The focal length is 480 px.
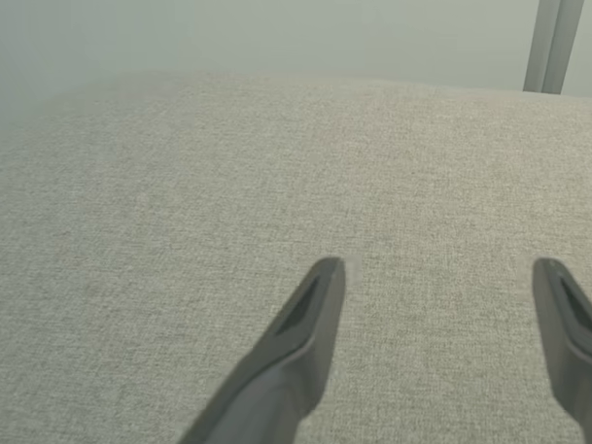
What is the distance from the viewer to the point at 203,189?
0.311m

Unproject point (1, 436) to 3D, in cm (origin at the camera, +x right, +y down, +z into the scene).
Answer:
(-10.7, 8.0, 20.0)

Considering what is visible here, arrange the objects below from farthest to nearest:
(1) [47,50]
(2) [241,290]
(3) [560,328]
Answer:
(1) [47,50] > (2) [241,290] > (3) [560,328]

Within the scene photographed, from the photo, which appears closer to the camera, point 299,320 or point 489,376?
point 299,320

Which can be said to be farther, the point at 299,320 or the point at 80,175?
the point at 80,175

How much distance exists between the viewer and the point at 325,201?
28.7 centimetres

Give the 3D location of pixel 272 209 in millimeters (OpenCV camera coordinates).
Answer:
(-12, -7, 287)

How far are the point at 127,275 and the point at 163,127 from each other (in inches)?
6.51

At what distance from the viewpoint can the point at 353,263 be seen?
0.243 m

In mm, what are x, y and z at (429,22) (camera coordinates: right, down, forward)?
(203, -310, 720)

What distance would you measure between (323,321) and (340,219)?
18.6 centimetres

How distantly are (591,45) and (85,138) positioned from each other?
71.1 cm

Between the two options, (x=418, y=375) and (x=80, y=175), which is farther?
(x=80, y=175)

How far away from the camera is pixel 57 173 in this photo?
1.149 ft

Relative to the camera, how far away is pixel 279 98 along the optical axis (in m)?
0.427

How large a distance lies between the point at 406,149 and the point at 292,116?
0.338 ft

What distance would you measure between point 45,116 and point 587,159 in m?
0.432

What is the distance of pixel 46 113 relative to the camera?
0.461 meters

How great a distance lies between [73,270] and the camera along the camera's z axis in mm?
265

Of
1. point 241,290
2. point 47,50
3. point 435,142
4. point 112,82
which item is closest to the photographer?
point 241,290

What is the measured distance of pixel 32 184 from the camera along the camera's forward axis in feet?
1.119

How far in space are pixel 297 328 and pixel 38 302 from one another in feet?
0.668

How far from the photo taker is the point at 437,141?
33.8 centimetres
